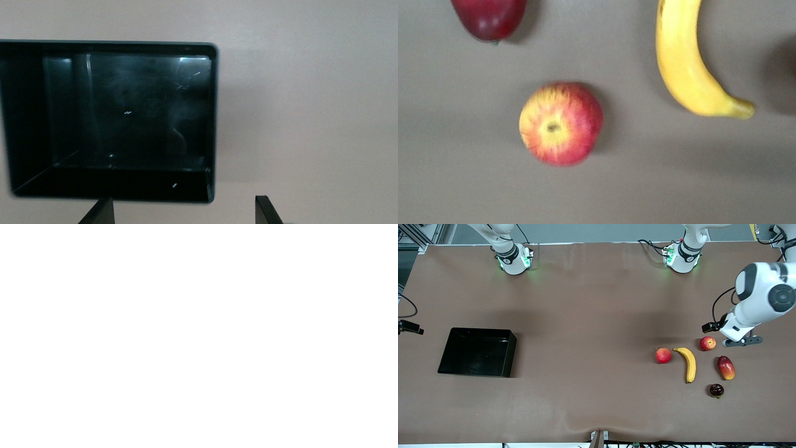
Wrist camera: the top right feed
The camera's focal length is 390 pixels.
Before I do anything, I need to know how wide the apple at (560, 123) is. (Unit: inches) Answer in JSON. Answer: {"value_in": 2.8}
Based on this photo, what's the distance between the apple at (560, 123) and the banana at (690, 7)? (Unit: inches) Answer in JSON. Answer: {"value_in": 5.7}
Estimate the camera's range to the apple at (560, 123). (Unit: inches) Answer in JSON. Answer: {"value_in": 12.7}
Depth of the banana at (690, 7) from the viewer? (Unit: inches) Answer in JSON. Answer: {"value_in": 12.3}
